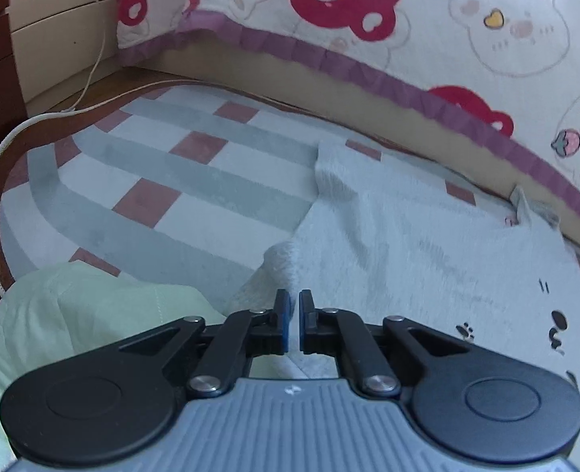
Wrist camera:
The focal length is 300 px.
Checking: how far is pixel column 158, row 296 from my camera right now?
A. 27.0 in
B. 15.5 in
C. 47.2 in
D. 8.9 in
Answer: D
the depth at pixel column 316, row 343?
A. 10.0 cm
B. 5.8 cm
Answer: A
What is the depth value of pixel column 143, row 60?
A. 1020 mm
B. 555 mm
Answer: B
